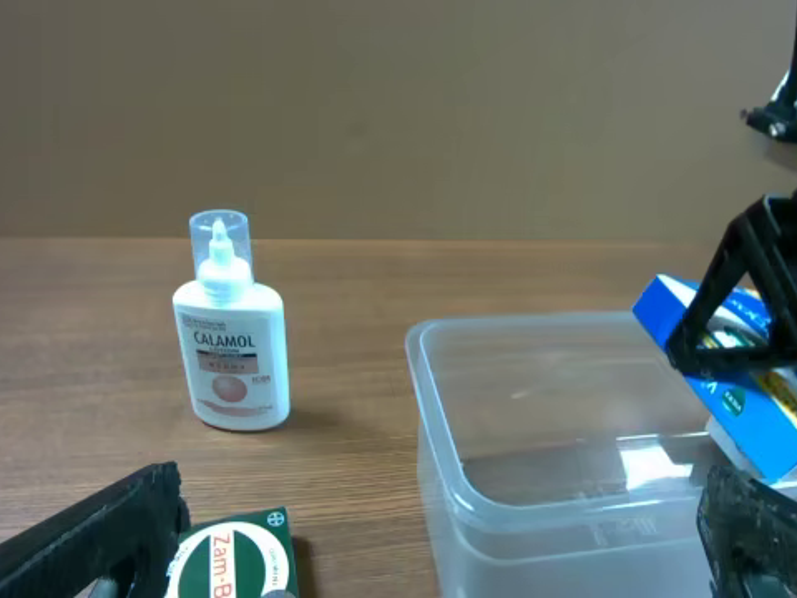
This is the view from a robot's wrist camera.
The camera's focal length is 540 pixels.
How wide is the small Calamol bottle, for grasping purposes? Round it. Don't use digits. Six centimetres
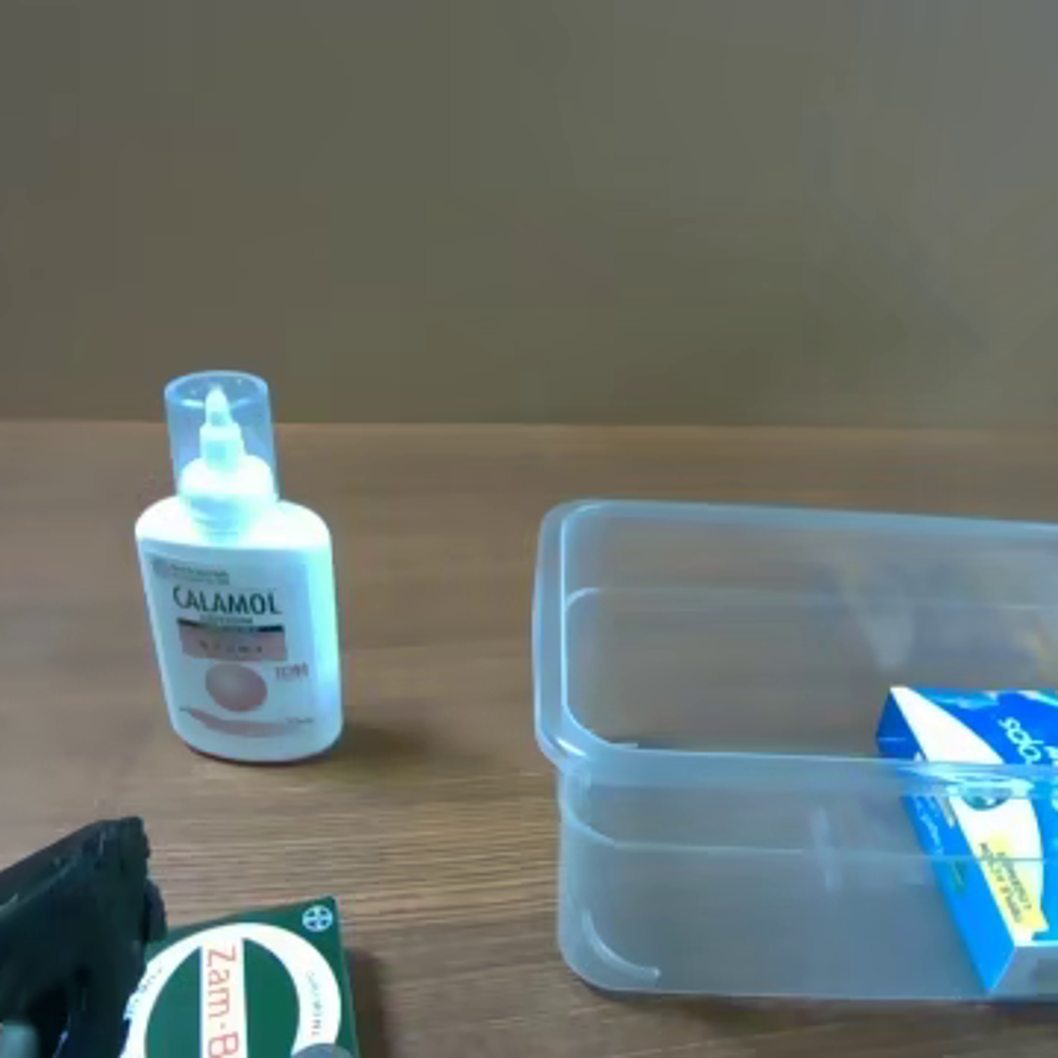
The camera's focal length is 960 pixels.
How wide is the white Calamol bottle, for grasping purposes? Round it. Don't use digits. Six centimetres
